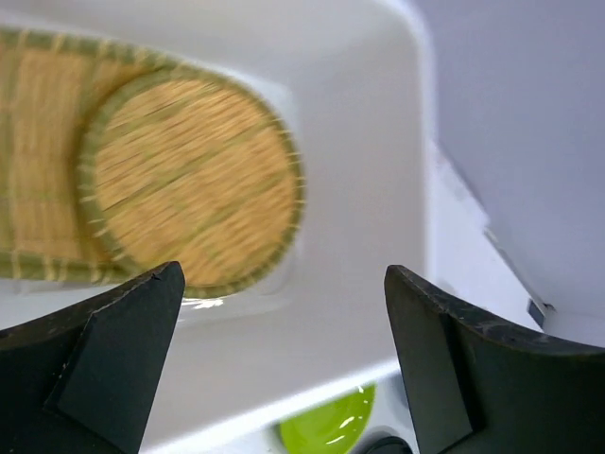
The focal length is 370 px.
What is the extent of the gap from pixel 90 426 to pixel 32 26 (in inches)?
10.80

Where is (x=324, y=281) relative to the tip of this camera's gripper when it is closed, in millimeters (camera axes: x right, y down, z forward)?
(34, 33, 217)

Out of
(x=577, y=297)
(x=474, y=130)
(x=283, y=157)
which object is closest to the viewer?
(x=283, y=157)

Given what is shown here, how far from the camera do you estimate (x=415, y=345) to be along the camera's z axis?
0.11 metres

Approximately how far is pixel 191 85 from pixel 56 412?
0.24 meters

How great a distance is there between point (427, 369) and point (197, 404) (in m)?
0.15

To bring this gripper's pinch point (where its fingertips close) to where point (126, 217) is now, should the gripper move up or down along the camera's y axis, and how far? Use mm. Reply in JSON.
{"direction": "up", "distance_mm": 26}

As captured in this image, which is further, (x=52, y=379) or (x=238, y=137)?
(x=238, y=137)

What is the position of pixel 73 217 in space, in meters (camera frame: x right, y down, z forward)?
(-0.145, -0.009, 0.239)

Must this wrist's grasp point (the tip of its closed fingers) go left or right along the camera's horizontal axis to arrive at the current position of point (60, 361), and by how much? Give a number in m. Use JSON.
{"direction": "left", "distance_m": 0.043}

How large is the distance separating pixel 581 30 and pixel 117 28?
1.444 feet

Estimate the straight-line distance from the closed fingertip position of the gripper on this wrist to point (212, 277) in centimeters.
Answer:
14.3

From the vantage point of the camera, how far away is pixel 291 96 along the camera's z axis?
14.72 inches

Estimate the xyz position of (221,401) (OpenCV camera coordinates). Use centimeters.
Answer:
(-4.2, 9.7, 21.0)

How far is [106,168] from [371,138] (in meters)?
0.21

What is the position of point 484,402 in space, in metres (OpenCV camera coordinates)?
(0.036, 0.033, 0.070)

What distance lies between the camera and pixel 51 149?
0.773ft

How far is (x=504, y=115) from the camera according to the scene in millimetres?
509

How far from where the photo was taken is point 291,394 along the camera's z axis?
21.6 centimetres

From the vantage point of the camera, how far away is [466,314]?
0.09m

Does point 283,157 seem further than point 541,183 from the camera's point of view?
No

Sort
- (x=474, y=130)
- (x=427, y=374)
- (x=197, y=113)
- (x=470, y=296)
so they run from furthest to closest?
(x=470, y=296)
(x=474, y=130)
(x=197, y=113)
(x=427, y=374)

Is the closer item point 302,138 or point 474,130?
point 302,138

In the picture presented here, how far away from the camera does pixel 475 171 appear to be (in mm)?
634

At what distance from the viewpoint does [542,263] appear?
78.2 cm

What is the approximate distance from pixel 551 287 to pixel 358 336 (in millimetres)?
764

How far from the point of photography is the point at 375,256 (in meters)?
0.32
